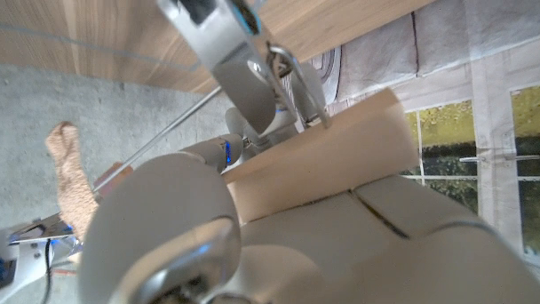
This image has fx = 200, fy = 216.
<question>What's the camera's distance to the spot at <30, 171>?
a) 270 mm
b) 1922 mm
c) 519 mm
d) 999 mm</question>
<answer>c)</answer>
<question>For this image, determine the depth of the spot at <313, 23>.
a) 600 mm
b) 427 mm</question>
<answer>b)</answer>
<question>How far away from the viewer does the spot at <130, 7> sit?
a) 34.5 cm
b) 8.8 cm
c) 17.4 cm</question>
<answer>a)</answer>
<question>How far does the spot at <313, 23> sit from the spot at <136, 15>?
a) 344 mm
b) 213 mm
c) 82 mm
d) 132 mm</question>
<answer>a)</answer>
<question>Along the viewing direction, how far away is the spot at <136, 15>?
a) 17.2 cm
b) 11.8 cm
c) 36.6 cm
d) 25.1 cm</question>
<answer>c)</answer>
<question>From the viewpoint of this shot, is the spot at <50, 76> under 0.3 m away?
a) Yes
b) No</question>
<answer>b)</answer>
